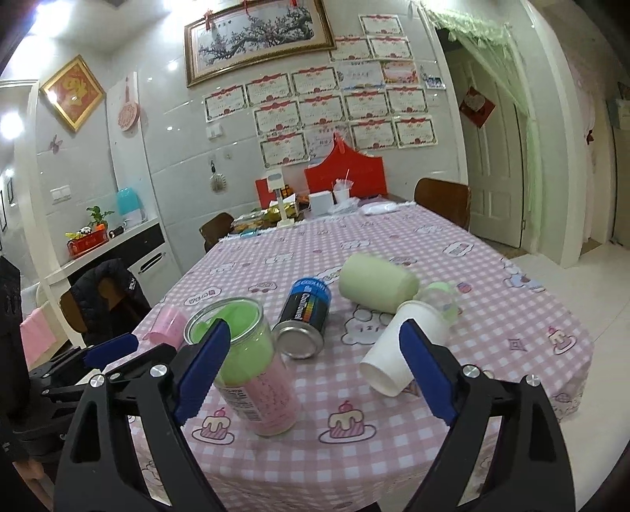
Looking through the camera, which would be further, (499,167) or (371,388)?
(499,167)

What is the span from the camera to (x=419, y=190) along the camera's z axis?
3.600ft

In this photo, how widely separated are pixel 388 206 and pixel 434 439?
82.3 cm

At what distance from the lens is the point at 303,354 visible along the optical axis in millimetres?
290

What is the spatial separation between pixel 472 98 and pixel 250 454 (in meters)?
2.700

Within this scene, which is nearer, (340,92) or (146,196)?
(340,92)

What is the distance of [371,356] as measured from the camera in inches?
8.64

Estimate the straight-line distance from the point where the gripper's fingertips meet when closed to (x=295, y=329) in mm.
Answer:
156

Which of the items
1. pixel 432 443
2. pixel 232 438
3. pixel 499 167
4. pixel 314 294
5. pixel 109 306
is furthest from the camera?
pixel 499 167

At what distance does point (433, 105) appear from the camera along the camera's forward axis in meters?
1.202

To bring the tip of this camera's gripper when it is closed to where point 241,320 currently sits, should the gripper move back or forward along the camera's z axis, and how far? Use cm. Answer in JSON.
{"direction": "forward", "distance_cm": 6.0}

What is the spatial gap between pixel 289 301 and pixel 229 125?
1369 mm

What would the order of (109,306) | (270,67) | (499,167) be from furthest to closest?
1. (499,167)
2. (270,67)
3. (109,306)

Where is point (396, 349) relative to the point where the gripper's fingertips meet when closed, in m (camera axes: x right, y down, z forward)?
(0.079, 0.051, 0.084)

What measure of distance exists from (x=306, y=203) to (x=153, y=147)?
116.0 centimetres

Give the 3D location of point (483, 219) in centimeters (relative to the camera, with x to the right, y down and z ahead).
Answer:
(177.0, -39.4, 206.3)

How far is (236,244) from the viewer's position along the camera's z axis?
2.872ft

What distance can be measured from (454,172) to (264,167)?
1245 mm

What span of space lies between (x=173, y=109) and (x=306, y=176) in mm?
1047

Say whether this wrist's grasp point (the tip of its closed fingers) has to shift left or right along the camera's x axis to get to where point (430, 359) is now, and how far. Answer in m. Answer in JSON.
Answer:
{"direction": "right", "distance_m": 0.045}

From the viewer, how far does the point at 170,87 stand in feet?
3.721

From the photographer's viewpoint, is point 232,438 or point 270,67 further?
point 270,67

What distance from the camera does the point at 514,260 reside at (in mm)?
1632

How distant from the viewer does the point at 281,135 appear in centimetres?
130.8

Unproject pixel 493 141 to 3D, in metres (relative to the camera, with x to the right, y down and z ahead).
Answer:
(1.667, -1.072, 1.601)

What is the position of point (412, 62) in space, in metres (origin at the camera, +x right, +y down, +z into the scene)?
(0.636, -1.253, 1.087)

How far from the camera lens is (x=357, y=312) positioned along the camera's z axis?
1.233 ft
